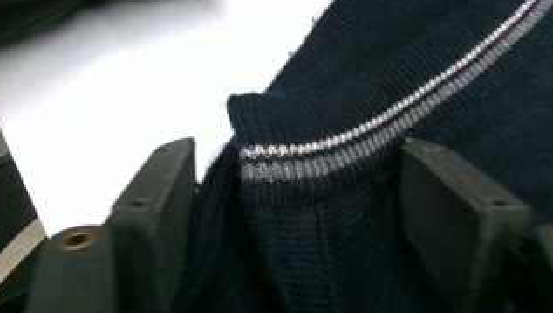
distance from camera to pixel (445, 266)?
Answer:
7.8 cm
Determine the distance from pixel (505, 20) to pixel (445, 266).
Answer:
7.4 cm
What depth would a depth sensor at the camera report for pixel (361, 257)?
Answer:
8.9 cm
